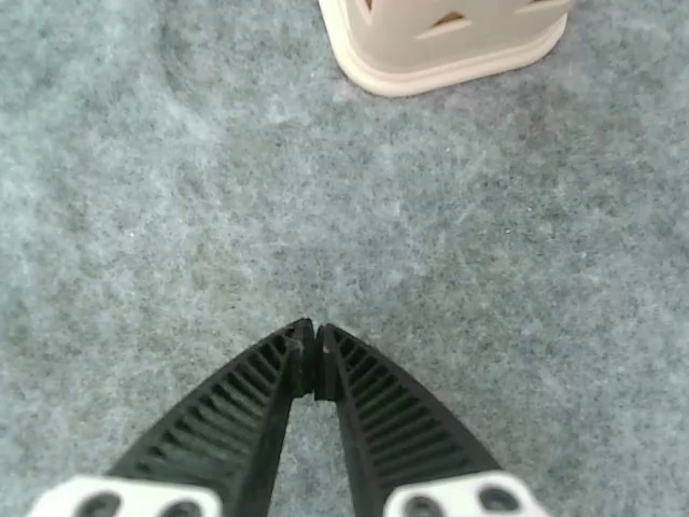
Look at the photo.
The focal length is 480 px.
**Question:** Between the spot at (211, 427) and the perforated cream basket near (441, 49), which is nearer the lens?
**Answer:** the spot at (211, 427)

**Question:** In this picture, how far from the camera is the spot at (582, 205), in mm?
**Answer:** 144 mm

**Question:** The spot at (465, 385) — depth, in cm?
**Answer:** 14 cm

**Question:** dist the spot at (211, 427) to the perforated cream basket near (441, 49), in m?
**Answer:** 0.11 m

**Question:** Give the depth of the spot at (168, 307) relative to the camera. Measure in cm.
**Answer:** 13 cm

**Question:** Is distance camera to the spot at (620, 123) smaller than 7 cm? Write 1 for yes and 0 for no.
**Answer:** 0

